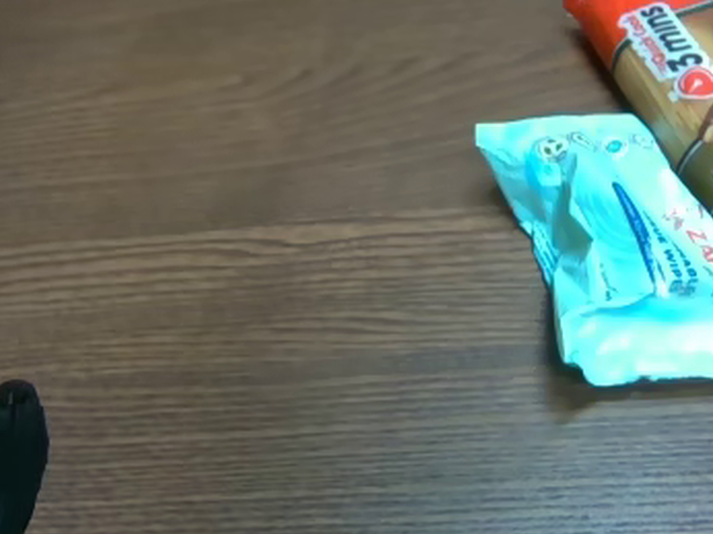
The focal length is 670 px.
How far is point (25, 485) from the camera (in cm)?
9.1
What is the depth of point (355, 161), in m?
0.338
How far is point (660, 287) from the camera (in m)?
0.234
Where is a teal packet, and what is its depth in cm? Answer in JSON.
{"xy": [662, 312], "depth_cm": 23.4}
